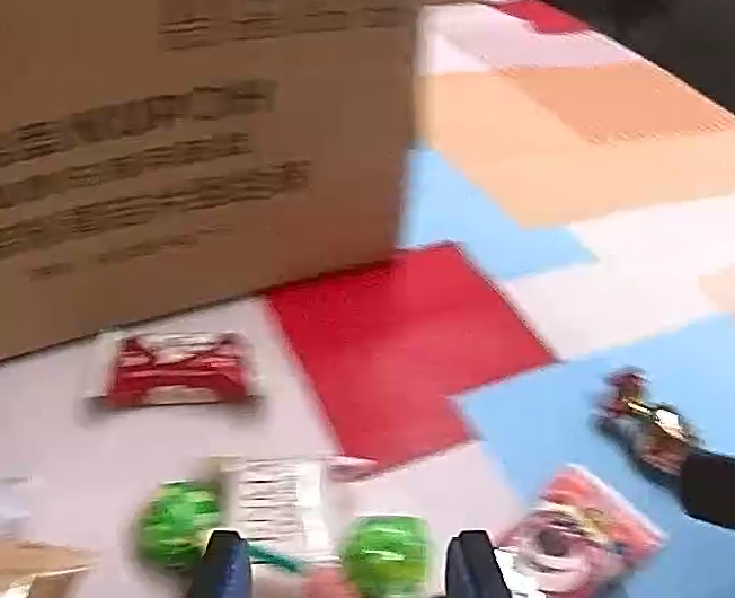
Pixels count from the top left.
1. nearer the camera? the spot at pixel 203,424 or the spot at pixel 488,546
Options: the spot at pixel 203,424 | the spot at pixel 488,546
the spot at pixel 488,546
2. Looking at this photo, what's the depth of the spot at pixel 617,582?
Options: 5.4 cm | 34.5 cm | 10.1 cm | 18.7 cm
18.7 cm
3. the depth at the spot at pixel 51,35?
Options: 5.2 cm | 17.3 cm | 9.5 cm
17.3 cm
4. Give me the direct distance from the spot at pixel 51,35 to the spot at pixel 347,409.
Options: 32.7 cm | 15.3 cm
15.3 cm
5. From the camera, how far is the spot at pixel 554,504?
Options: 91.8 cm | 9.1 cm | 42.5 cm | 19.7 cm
19.7 cm
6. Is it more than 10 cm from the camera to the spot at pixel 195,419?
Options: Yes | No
Yes
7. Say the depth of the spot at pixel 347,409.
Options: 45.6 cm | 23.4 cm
23.4 cm
